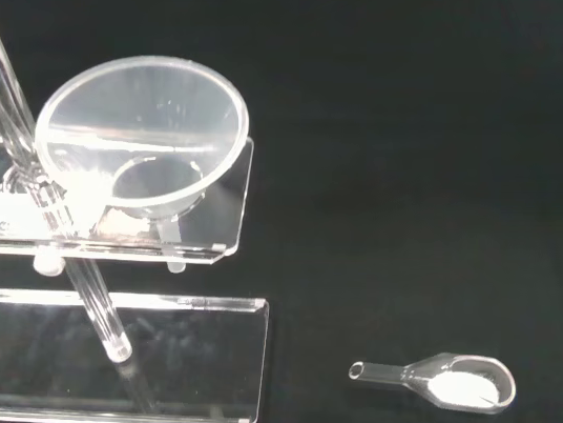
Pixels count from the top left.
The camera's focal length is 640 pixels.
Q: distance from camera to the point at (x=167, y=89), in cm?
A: 31.3
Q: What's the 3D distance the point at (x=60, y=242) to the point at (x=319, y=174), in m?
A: 0.299
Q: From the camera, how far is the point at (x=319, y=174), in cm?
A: 56.1
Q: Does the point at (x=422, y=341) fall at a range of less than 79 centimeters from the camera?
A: Yes
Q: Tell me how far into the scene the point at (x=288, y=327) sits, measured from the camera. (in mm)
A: 460
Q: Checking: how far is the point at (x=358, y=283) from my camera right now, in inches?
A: 19.0
